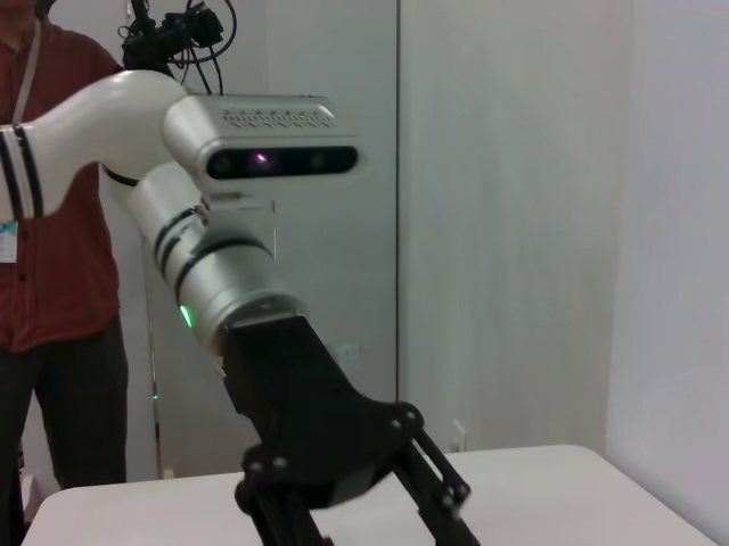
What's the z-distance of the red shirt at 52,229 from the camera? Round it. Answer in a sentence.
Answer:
As far as I can tell, the red shirt at 52,229 is 120 cm from the camera.
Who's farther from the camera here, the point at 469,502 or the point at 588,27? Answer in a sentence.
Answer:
Of the point at 469,502 and the point at 588,27, the one sitting further away is the point at 588,27.
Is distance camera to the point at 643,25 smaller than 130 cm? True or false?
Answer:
True
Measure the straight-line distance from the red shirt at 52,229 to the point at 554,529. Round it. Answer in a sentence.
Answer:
The vector from the red shirt at 52,229 to the point at 554,529 has a length of 96 cm.
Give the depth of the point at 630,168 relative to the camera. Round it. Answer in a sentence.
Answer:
The z-distance from the camera to the point at 630,168 is 77 cm.
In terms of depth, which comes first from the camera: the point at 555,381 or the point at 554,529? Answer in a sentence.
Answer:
Between the point at 555,381 and the point at 554,529, the one closer to the camera is the point at 554,529.
